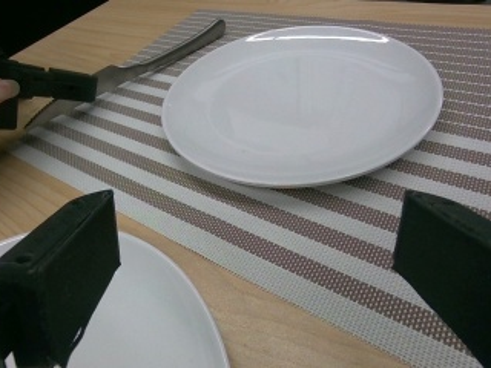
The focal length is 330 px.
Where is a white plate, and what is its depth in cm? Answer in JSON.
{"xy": [304, 103], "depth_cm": 25.9}
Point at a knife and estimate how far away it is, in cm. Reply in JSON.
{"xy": [114, 74], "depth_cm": 32.0}
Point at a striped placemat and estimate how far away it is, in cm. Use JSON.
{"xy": [304, 241], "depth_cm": 18.3}
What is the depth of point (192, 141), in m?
0.24
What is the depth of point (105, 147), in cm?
27.3
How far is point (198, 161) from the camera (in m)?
0.21
